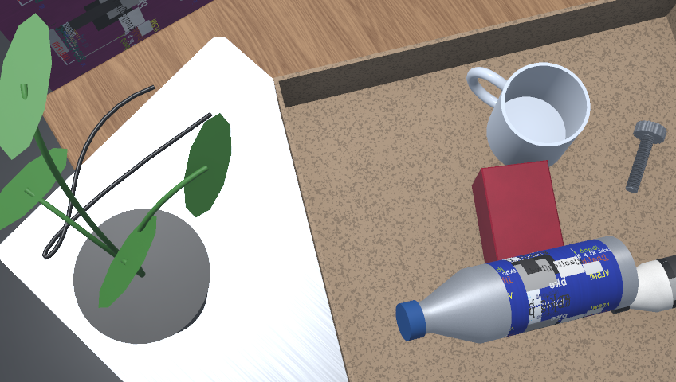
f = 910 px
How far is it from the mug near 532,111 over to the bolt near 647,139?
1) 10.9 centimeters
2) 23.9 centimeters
1) 10.9 centimeters
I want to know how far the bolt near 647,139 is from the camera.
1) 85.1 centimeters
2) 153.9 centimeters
1) 85.1 centimeters
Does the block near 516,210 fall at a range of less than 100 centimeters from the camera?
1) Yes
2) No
1) Yes
